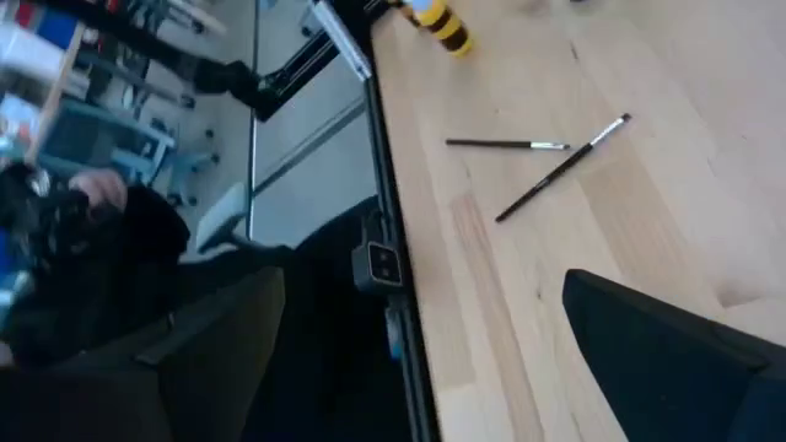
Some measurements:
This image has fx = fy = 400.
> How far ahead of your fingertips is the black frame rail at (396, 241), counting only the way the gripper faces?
32.0 centimetres
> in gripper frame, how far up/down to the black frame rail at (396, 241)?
down 12.9 centimetres
